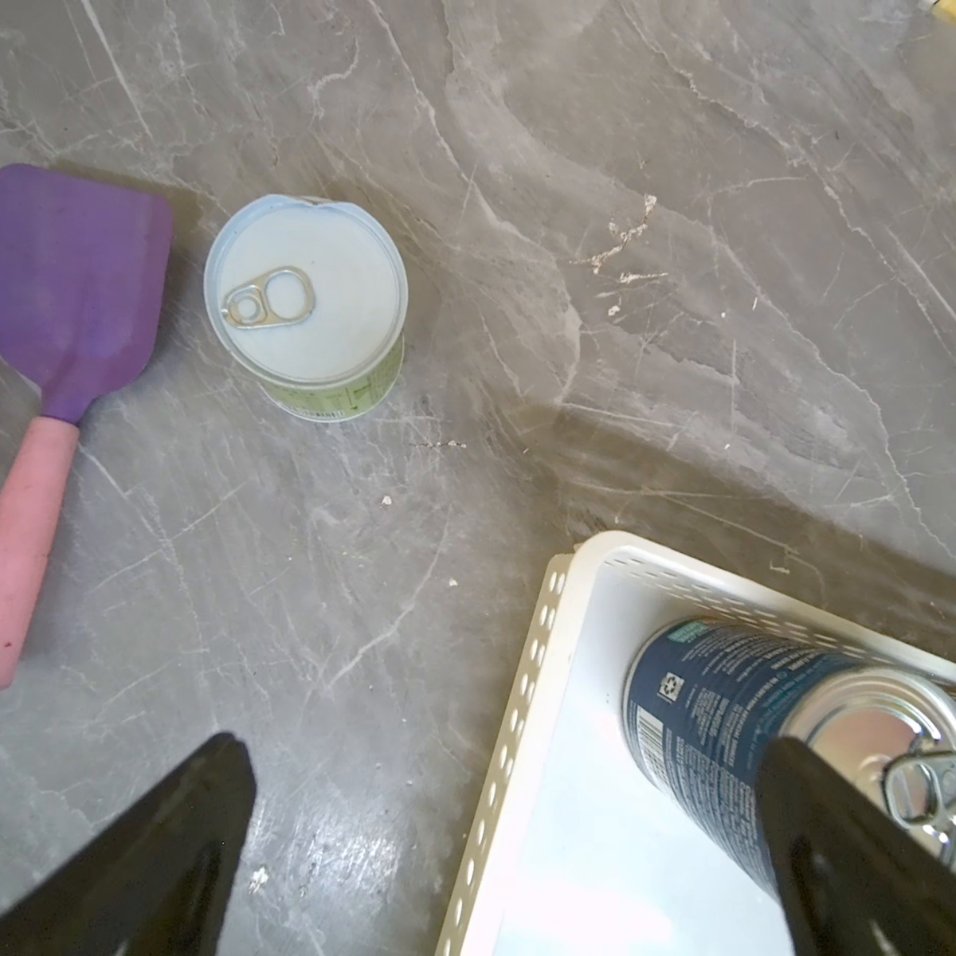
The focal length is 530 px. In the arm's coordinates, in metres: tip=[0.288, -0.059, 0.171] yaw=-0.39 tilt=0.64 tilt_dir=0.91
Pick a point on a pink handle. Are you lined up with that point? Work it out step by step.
Pink handle: pixel (11, 558)
Spot straight below the gripper: (428, 626)
Offset right in the image ≈ -0.164 m
Offset up in the image ≈ 0.032 m
Image right, in the arm's axes = (cos(yaw), sin(yaw)) = (cos(-0.39), sin(-0.39)) = (0.925, -0.380)
Image up, in the arm's axes = (-sin(yaw), cos(yaw)) = (0.380, 0.925)
Move = offset right × image right + offset up × image up = -0.164 × (0.925, -0.380) + 0.032 × (0.380, 0.925) = (-0.140, 0.092) m
Target = tip + move = (0.288, -0.059) + (-0.140, 0.092) = (0.148, 0.033) m
Distance to move = √((-0.140)² + 0.092²) = 0.168 m
Lined up (within 0.02 m)? 0.168 ≥ 0.02, so no
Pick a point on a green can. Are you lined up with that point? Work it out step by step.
Green can: pixel (306, 300)
Spot straight below the gripper: (428, 626)
Offset right in the image ≈ -0.054 m
Offset up in the image ≈ 0.126 m
Image right, in the arm's axes = (cos(yaw), sin(yaw)) = (cos(-0.39), sin(-0.39)) = (0.925, -0.380)
Image up, in the arm's axes = (-sin(yaw), cos(yaw)) = (0.380, 0.925)
Move = offset right × image right + offset up × image up = -0.054 × (0.925, -0.380) + 0.126 × (0.380, 0.925) = (-0.002, 0.137) m
Target = tip + move = (0.288, -0.059) + (-0.002, 0.137) = (0.286, 0.078) m
Distance to move = √((-0.002)² + 0.137²) = 0.137 m
Lined up (within 0.02 m)? 0.137 ≥ 0.02, so no
